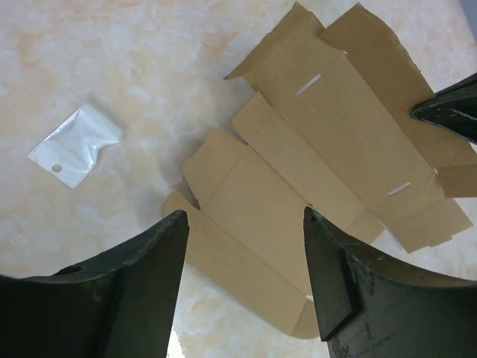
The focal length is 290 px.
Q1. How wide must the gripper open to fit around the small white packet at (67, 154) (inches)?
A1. Just about 1.9 in.

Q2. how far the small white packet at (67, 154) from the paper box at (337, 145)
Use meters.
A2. Close to 0.294 m.

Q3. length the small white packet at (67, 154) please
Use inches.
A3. Probably 2.9 in.

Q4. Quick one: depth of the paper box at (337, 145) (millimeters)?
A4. About 353 mm from the camera.

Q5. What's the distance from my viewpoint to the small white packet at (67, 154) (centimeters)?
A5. Estimated at 27.8 cm.

